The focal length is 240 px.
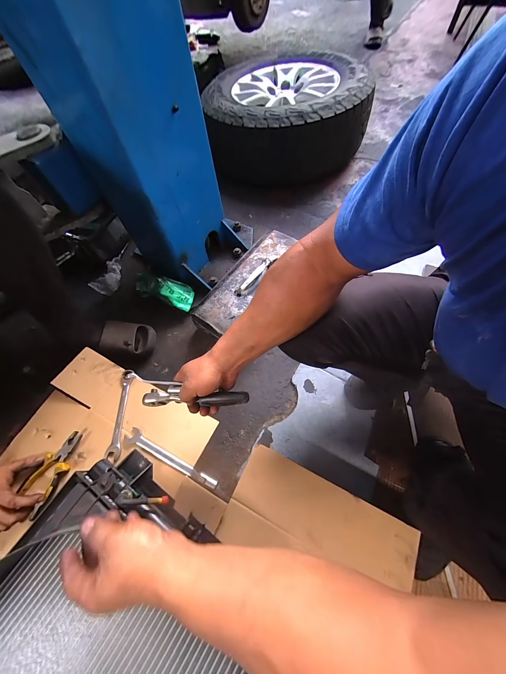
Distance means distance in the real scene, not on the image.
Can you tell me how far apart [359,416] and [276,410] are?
220 mm

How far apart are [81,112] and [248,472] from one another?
777mm

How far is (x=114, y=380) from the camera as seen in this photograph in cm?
64.3

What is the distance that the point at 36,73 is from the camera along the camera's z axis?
1.402 feet

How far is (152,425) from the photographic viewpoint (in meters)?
0.58

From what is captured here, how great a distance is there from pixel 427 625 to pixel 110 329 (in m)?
0.83

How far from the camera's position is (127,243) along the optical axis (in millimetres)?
974

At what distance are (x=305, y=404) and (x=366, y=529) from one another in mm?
281

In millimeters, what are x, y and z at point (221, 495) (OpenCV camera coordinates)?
(-74, 373, 573)

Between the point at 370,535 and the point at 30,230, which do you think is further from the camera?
the point at 30,230

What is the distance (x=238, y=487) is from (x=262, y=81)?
5.214 feet

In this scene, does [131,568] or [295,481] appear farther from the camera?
[295,481]

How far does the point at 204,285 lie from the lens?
0.81 metres

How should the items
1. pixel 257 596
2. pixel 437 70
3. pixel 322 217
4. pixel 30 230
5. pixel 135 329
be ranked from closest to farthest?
1. pixel 257 596
2. pixel 30 230
3. pixel 135 329
4. pixel 322 217
5. pixel 437 70

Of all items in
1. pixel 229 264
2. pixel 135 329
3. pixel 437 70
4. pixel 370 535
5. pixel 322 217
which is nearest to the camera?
pixel 370 535

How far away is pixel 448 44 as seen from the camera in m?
1.65

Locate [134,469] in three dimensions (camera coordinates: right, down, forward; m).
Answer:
(-0.255, 0.285, 0.525)

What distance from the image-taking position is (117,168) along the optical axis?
534mm

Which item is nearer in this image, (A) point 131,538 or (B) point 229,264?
(A) point 131,538

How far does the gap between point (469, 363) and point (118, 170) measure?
0.72m

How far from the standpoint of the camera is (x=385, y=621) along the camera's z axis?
190mm

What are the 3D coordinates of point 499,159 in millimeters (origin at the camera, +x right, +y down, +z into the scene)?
(149, -107, 148)

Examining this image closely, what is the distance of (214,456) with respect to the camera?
636 mm
